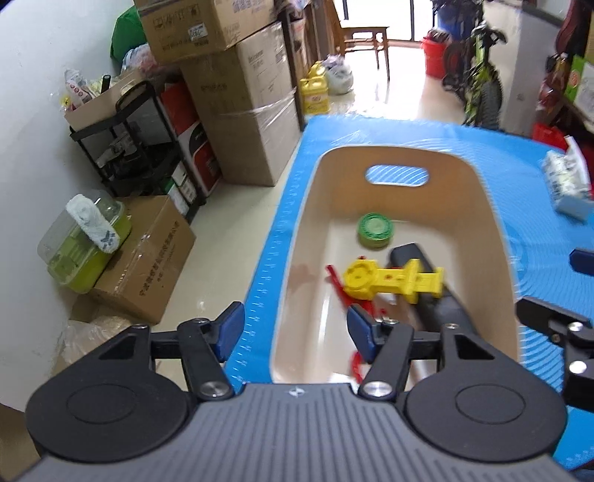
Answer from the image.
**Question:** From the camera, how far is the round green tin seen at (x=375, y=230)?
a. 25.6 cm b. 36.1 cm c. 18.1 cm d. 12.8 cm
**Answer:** b.

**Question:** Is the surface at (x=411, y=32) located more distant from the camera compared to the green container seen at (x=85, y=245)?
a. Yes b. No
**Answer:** a.

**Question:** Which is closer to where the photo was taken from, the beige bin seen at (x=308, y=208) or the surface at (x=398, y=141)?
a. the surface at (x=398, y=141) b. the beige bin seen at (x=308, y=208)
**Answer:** b.

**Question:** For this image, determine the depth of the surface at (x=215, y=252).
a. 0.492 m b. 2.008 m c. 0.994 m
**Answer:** c.

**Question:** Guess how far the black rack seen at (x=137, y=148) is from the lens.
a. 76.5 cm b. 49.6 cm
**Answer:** a.

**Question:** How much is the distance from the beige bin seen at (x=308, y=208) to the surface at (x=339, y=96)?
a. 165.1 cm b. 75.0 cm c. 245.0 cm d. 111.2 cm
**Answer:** a.

